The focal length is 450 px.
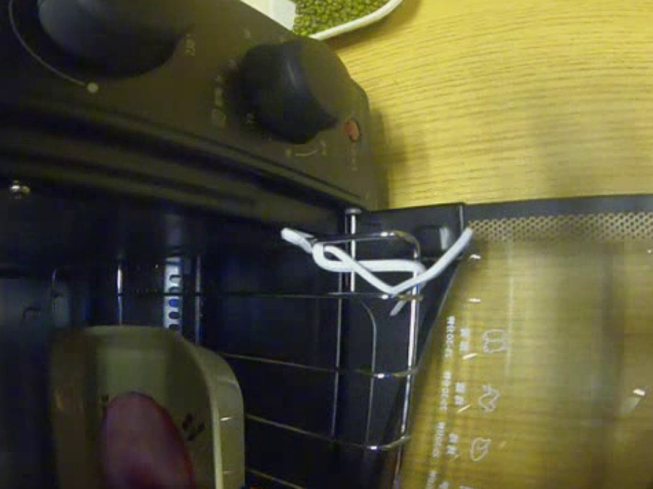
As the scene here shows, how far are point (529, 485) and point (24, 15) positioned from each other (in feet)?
0.777

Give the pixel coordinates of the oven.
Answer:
[107, 268]

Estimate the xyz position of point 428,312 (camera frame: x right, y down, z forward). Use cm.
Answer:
(3.4, 2.4, 14.3)

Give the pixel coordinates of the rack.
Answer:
[300, 392]

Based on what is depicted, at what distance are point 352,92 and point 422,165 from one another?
0.071 m

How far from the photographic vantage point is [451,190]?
19.0 centimetres

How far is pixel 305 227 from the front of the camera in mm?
153

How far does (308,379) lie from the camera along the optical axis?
16.0cm

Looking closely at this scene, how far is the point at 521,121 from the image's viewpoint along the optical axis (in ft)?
0.568

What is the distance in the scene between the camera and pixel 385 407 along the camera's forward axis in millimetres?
141

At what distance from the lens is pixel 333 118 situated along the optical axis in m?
0.130

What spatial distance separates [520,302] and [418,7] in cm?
17.3

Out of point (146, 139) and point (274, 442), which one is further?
point (274, 442)

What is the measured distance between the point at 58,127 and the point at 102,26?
0.026 metres

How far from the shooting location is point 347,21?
212mm

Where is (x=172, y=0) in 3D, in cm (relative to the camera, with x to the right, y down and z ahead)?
(-3.0, -6.7, 8.4)

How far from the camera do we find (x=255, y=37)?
0.130m

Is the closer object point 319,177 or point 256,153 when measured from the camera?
point 256,153

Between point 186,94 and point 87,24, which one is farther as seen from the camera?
point 186,94
